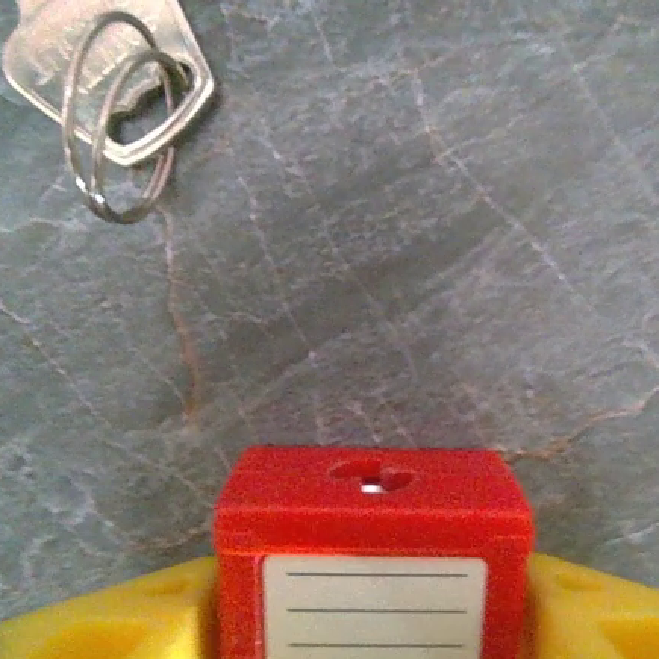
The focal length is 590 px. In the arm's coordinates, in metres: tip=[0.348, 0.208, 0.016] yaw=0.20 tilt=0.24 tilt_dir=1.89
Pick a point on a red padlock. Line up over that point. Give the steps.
Red padlock: pixel (373, 593)
Going straight down, the gripper lands at: (373, 581)
Error right in the picture ≈ 0.001 m
Error up in the picture ≈ 0.011 m (measured parallel to the ground, though from here the point appears below the landing spot)
Picture right, in the arm's axes = (cos(yaw), sin(yaw)) = (cos(0.20), sin(0.20)) = (0.980, 0.199)
Picture up, in the arm's axes = (-sin(yaw), cos(yaw)) = (-0.199, 0.980)
Move = error right · picture right + error up · picture up = 0.001 · (0.980, 0.199) + 0.011 · (-0.199, 0.980) = (-0.001, 0.011) m
Goal = tip + move = (0.348, 0.208) + (-0.001, 0.011) = (0.347, 0.219) m
Length of the move = √((-0.001)² + 0.011²) = 0.011 m
Already lined up (within 0.02 m)? 0.011 < 0.02, so yes
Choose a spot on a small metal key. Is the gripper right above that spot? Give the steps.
Small metal key: pixel (109, 68)
Going straight down, the gripper lands at: (373, 581)
Error right in the picture ≈ -0.034 m
Error up in the picture ≈ 0.075 m
Picture right, in the arm's axes = (cos(yaw), sin(yaw)) = (cos(0.20), sin(0.20)) = (0.980, 0.199)
Picture up, in the arm's axes = (-sin(yaw), cos(yaw)) = (-0.199, 0.980)
Move = error right · picture right + error up · picture up = -0.034 · (0.980, 0.199) + 0.075 · (-0.199, 0.980) = (-0.048, 0.067) m
Goal = tip + move = (0.348, 0.208) + (-0.048, 0.067) = (0.300, 0.275) m
Length of the move = √((-0.048)² + 0.067²) = 0.082 m
Lined up (within 0.02 m)? 0.082 ≥ 0.02, so no
